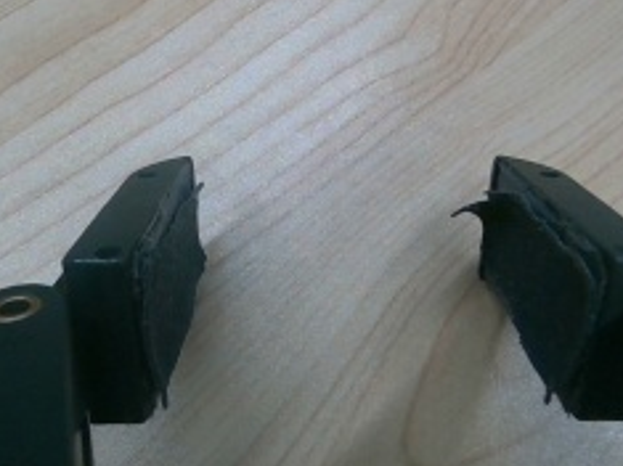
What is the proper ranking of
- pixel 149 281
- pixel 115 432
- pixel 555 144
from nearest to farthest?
pixel 149 281, pixel 115 432, pixel 555 144

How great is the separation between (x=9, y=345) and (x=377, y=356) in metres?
0.06

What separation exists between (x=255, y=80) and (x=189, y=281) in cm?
5.7

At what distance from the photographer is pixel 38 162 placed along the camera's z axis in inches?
4.57

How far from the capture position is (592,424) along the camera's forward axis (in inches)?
3.85

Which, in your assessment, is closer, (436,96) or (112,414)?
(112,414)

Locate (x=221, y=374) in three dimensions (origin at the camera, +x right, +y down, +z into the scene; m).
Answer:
(-0.016, 0.024, 0.100)

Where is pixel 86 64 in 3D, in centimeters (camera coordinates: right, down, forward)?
(-5.1, -3.8, 12.7)

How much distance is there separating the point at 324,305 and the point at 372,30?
68 mm

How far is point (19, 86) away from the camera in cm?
12.4

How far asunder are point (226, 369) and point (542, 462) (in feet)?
0.18

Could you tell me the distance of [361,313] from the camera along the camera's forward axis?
10.5 cm

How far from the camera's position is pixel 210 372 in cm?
10.0

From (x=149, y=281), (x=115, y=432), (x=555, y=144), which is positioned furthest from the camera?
(x=555, y=144)

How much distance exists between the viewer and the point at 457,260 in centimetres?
11.0

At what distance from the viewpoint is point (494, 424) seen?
0.10 metres

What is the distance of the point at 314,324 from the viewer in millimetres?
104

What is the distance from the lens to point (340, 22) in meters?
0.14

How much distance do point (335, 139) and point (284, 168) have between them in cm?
1.3

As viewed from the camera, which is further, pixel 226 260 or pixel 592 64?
pixel 592 64

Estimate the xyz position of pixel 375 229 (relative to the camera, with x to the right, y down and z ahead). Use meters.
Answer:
(0.012, -0.001, 0.112)

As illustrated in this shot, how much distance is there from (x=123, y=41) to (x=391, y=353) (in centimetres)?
9.2

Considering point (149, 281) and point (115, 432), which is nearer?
point (149, 281)
